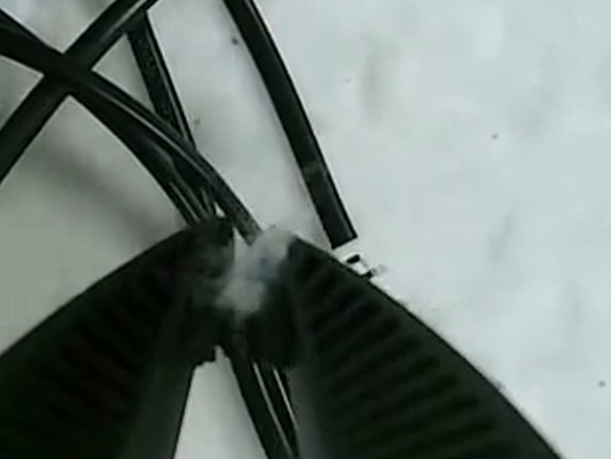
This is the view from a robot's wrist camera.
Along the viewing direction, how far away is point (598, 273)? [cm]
17 centimeters from the camera.

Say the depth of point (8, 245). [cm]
18 centimeters.

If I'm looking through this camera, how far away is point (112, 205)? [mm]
I'd say 178 millimeters.

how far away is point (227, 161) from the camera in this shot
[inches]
Its depth is about 7 inches.

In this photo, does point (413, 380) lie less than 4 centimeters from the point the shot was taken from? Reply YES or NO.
NO

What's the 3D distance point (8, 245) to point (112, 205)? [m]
approx 0.02 meters

